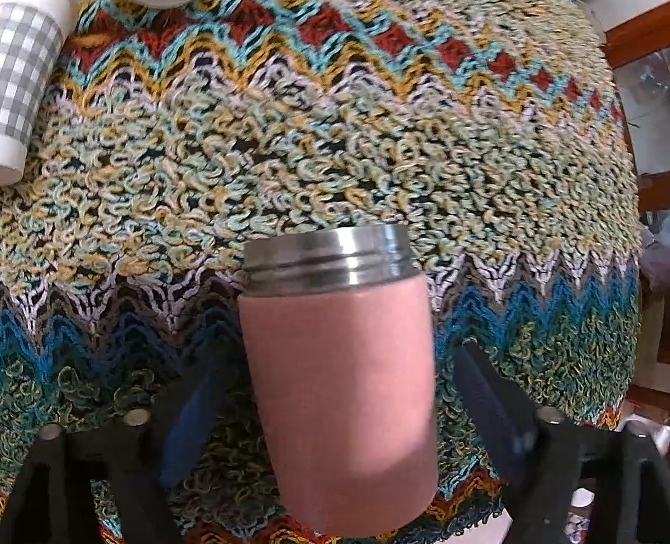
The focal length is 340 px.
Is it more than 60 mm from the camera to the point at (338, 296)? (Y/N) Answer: Y.
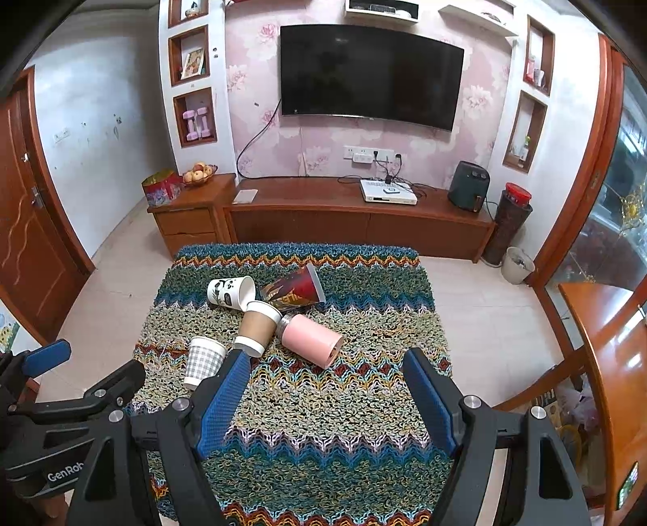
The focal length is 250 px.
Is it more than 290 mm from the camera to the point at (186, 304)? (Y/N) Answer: Y.
